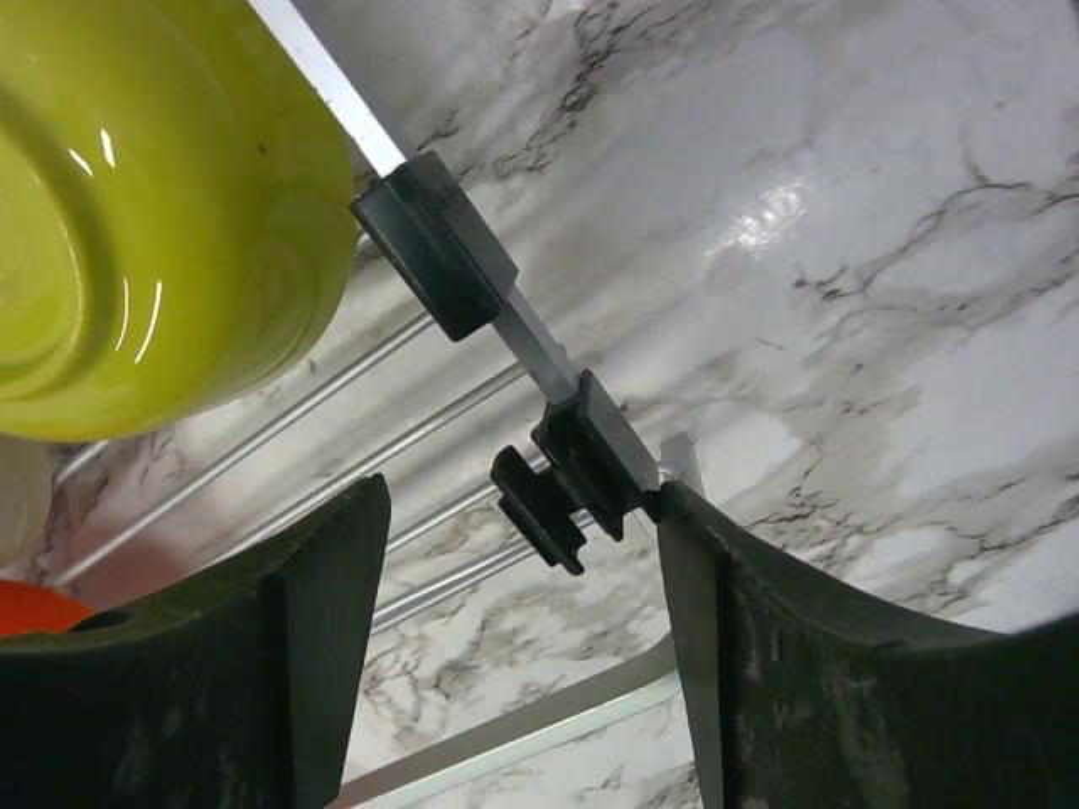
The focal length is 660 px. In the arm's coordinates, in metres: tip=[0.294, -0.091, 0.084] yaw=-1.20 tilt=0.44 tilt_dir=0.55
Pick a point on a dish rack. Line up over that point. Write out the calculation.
Dish rack: pixel (594, 476)
Spot straight below the gripper: (518, 495)
Error right in the image ≈ 0.017 m
Error up in the image ≈ 0.004 m
Image right, in the arm's axes = (cos(yaw), sin(yaw)) = (cos(-1.20), sin(-1.20)) = (0.362, -0.932)
Image up, in the arm's axes = (-sin(yaw), cos(yaw)) = (0.932, 0.362)
Move = error right · image right + error up · image up = 0.017 · (0.362, -0.932) + 0.004 · (0.932, 0.362) = (0.010, -0.014) m
New position = tip + move = (0.294, -0.091) + (0.010, -0.014) = (0.304, -0.105) m
Distance to move = √(0.010² + (-0.014)²) = 0.017 m
Lined up before moving (within 0.02 m)? 0.017 < 0.02, so yes
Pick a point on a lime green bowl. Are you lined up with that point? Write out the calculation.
Lime green bowl: pixel (177, 231)
Spot straight below the gripper: (518, 495)
Error right in the image ≈ -0.062 m
Error up in the image ≈ 0.061 m
Image right, in the arm's axes = (cos(yaw), sin(yaw)) = (cos(-1.20), sin(-1.20)) = (0.362, -0.932)
Image up, in the arm's axes = (-sin(yaw), cos(yaw)) = (0.932, 0.362)
Move = error right · image right + error up · image up = -0.062 · (0.362, -0.932) + 0.061 · (0.932, 0.362) = (0.034, 0.080) m
New position = tip + move = (0.294, -0.091) + (0.034, 0.080) = (0.328, -0.011) m
Distance to move = √(0.034² + 0.080²) = 0.087 m
Lined up (within 0.02 m)? 0.087 ≥ 0.02, so no
